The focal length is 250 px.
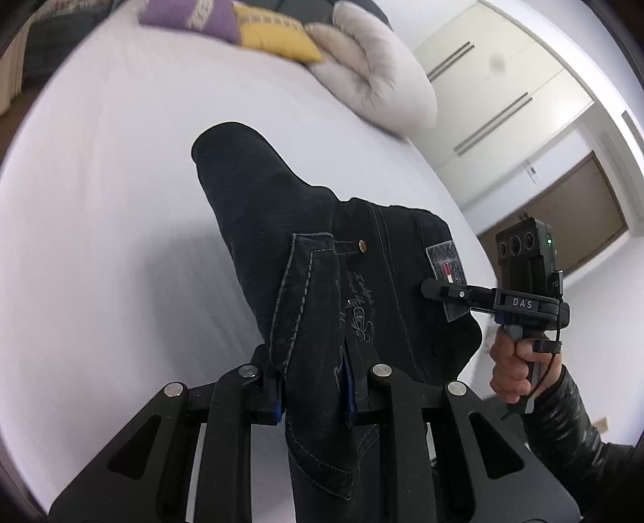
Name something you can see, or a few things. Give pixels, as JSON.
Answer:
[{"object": "white bed", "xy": [101, 201]}]

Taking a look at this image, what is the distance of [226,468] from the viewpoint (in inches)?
1.77
